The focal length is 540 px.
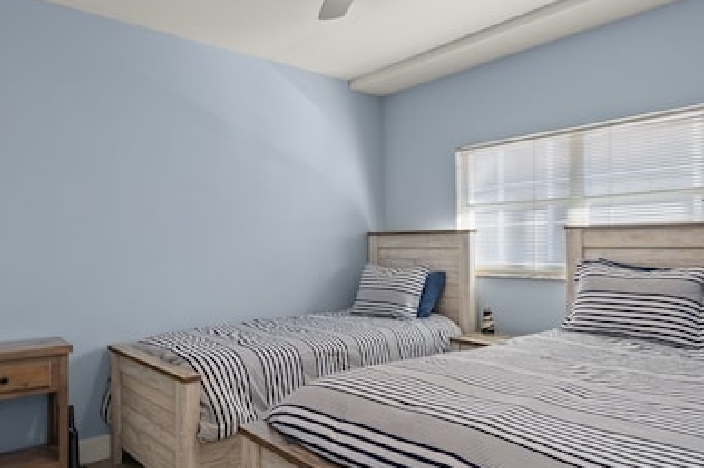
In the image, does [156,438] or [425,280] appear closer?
[156,438]

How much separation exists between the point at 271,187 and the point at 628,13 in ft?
8.09

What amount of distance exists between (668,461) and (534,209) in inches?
105

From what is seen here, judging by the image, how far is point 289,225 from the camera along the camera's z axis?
3967mm

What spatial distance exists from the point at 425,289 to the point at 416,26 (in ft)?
5.52

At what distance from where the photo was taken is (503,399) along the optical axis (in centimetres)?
136

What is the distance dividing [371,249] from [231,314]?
1.29 meters

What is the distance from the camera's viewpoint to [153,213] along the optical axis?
11.0 ft

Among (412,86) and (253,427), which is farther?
(412,86)

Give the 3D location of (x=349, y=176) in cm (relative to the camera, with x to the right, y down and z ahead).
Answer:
(-1, -46, 435)

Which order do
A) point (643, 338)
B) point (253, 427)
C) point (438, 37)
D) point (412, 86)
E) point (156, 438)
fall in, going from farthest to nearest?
1. point (412, 86)
2. point (438, 37)
3. point (156, 438)
4. point (643, 338)
5. point (253, 427)

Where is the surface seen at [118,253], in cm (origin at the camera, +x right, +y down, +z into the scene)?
(-134, 12, 322)

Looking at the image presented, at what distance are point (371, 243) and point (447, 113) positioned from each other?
1195 millimetres

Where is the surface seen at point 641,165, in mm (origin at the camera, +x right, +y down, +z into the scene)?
(1624, -380, 2916)

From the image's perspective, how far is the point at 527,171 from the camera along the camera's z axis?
352 centimetres

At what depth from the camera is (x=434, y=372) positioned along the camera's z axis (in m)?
1.65

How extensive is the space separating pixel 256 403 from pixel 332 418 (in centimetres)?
117

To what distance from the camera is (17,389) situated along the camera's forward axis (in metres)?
2.58

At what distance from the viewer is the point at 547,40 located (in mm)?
3296

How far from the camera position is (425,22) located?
10.4ft

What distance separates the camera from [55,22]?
10.0 ft

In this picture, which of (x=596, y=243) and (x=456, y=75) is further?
(x=456, y=75)

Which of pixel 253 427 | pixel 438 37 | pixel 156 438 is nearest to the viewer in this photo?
pixel 253 427
